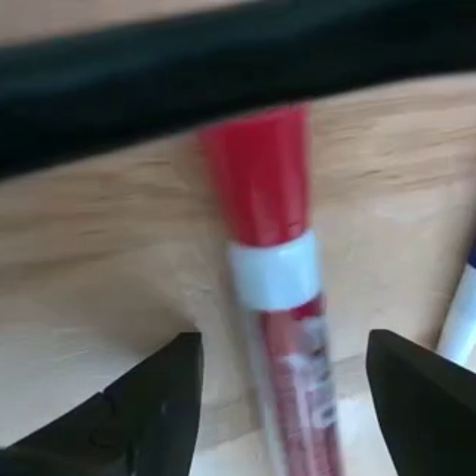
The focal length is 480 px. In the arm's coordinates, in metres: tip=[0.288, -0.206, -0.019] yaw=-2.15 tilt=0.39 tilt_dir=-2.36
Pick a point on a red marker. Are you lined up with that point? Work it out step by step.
Red marker: at (278, 356)
Spot straight below the gripper: (289, 354)
Error right in the picture: about -0.009 m
Error up in the picture: about 0.010 m
Picture right, in the arm's axes = (cos(yaw), sin(yaw)) = (cos(-2.15), sin(-2.15)) = (-0.547, -0.837)
Picture up, in the arm's axes = (-sin(yaw), cos(yaw)) = (0.837, -0.547)
Move = error right * picture right + error up * picture up = -0.009 * (-0.547, -0.837) + 0.010 * (0.837, -0.547) = (0.013, 0.002) m
Target = tip + move = (0.288, -0.206) + (0.013, 0.002) = (0.301, -0.204) m
Length of the move = sqrt(0.013^2 + 0.002^2) = 0.013 m
Lined up (within 0.02 m)? 0.013 < 0.02, so yes
